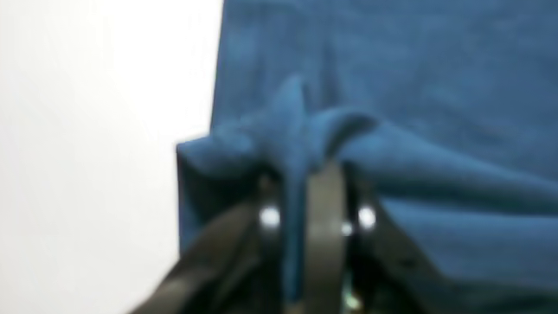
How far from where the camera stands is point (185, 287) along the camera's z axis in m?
0.08

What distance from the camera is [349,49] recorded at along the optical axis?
206mm

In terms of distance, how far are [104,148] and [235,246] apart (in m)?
0.14

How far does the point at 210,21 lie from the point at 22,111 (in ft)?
0.30

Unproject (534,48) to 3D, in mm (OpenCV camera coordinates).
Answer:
(111, -47, 206)

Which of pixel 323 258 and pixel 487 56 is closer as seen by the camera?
pixel 323 258

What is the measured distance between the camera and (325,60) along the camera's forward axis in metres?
0.20

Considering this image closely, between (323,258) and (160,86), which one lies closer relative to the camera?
(323,258)

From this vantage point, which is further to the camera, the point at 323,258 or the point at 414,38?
the point at 414,38

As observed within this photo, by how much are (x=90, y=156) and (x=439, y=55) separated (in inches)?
6.18

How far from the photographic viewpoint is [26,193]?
8.23 inches

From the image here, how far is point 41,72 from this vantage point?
8.69 inches

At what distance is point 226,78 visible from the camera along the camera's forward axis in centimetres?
21.3

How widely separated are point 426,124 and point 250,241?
12.4 cm

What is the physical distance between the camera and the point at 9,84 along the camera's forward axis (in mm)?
220

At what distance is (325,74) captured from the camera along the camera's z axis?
20.2 cm

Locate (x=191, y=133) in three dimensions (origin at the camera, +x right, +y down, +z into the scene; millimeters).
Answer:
(-37, -9, 210)

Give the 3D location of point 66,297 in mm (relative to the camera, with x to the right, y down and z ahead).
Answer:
(-90, 60, 198)

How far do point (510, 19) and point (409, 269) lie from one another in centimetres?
17.1

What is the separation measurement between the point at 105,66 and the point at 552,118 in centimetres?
19.4

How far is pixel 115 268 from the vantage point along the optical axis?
0.20 meters
